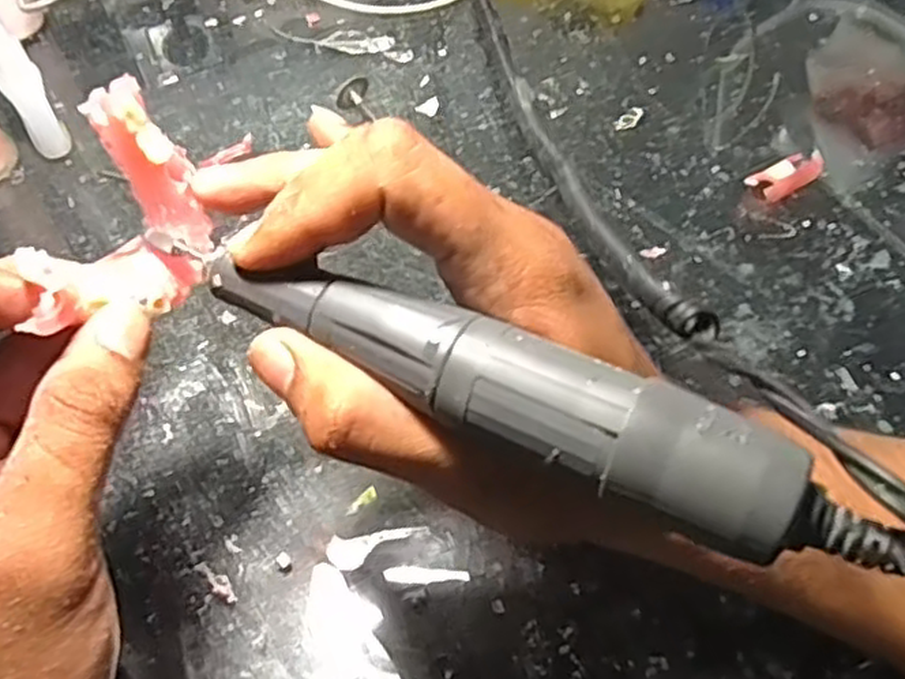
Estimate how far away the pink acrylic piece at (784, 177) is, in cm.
37.2
